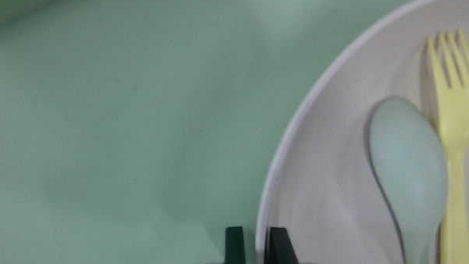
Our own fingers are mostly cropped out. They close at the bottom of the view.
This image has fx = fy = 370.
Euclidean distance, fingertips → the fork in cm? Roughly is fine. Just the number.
12

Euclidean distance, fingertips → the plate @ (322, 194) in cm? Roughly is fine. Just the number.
4

